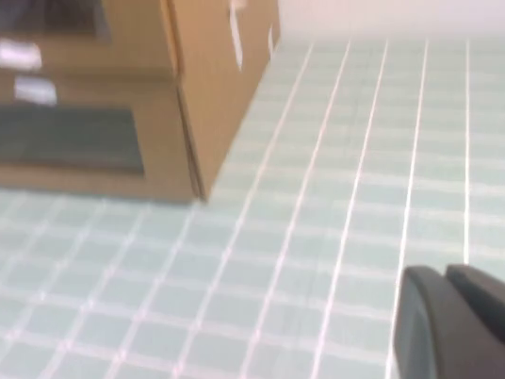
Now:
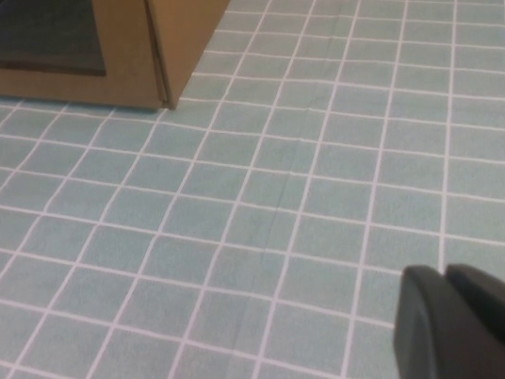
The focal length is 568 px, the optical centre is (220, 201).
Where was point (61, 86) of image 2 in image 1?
[102, 184]
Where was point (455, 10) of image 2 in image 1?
[467, 101]
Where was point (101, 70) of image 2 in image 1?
[139, 169]
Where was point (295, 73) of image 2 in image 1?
[318, 164]
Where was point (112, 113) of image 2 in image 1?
[150, 206]
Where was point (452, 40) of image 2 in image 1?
[466, 130]
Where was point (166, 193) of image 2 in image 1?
[202, 287]
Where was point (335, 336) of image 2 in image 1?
out of view
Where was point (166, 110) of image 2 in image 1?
[199, 203]
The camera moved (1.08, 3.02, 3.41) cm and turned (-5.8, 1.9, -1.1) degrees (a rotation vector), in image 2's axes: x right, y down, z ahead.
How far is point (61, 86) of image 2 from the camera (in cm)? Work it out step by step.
Match in image 1: (102, 184)
Lens distortion: small
Without the rotation = (102, 184) rotated by (5.8, -1.9, 1.1) degrees = (82, 123)
Shift in y = 123 - 86 = 37 px
Pixels from centre = 123 - 201 = -78 px
Depth = (focal length * move down - pixels from centre * move ahead) / shift = (568 * 3.02 - (-78) * 3.41) / 37 = (1715.36 - (-265.98)) / 37 = 1981.34 / 37 = 53.5 cm
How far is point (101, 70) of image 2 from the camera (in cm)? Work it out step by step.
Match in image 1: (139, 169)
Lens distortion: small
Without the rotation = (139, 169) rotated by (5.8, -1.9, 1.1) degrees = (120, 109)
Shift in y = 109 - 70 = 39 px
Pixels from centre = 109 - 201 = -92 px
Depth = (focal length * move down - pixels from centre * move ahead) / shift = (568 * 3.02 - (-92) * 3.41) / 39 = (1715.36 - (-313.72)) / 39 = 2029.08 / 39 = 52.0 cm
